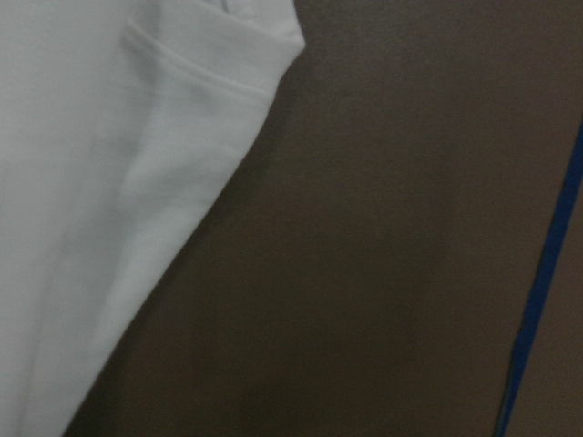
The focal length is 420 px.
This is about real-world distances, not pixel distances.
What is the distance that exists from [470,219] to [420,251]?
28 millimetres

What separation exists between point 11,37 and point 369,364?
0.564 feet

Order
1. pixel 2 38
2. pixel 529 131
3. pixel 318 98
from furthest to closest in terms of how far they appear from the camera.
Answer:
pixel 529 131
pixel 318 98
pixel 2 38

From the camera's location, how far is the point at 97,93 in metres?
0.140

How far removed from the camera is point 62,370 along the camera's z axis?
140mm

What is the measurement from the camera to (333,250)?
0.167m

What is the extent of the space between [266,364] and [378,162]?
0.299 feet

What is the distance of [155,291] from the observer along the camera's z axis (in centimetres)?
14.9

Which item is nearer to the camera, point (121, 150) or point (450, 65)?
point (121, 150)

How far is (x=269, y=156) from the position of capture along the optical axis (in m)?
0.160

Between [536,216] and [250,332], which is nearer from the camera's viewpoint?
[250,332]

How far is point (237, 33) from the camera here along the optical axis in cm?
15.1

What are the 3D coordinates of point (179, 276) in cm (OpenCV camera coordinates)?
(-4.0, 2.1, 15.1)

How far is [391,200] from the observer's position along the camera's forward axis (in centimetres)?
17.3

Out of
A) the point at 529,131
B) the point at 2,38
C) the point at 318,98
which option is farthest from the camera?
the point at 529,131

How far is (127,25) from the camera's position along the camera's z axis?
0.142 metres

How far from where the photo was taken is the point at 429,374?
17.9 cm

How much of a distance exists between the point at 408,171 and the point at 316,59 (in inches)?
2.31

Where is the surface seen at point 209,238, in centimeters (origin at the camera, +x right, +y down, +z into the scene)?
(-3.1, 0.8, 15.4)

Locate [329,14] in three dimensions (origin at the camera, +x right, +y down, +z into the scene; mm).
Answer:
(14, -80, 166)

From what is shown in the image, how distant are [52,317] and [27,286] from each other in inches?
0.51

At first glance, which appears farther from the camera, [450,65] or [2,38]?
[450,65]

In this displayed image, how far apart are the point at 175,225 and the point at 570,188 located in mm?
180
